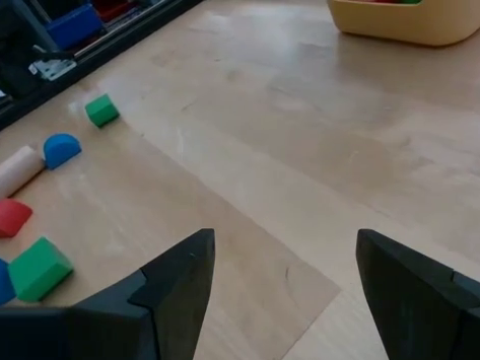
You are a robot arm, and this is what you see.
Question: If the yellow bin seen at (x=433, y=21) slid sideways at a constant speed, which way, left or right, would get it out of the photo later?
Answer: Left

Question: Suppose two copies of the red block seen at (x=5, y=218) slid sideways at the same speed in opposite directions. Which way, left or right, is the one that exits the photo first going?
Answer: Left

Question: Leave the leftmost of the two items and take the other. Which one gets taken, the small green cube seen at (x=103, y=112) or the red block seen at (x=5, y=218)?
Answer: The small green cube

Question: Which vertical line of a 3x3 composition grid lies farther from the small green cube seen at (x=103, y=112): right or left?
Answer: Right

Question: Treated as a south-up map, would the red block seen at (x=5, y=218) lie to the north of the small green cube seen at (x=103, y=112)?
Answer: Yes

